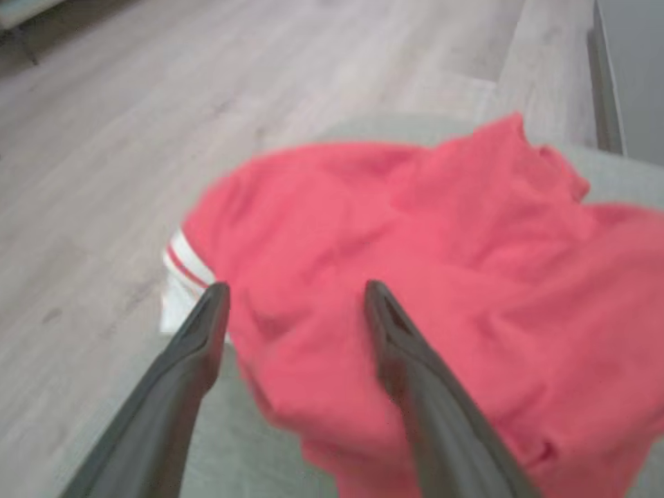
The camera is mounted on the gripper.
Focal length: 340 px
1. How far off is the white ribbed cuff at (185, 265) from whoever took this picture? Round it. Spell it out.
Fourteen centimetres
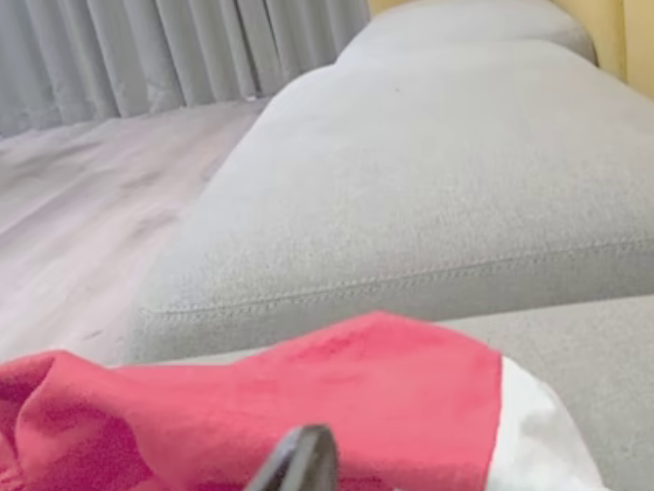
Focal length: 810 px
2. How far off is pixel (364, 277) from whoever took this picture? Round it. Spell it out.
Sixty-three centimetres
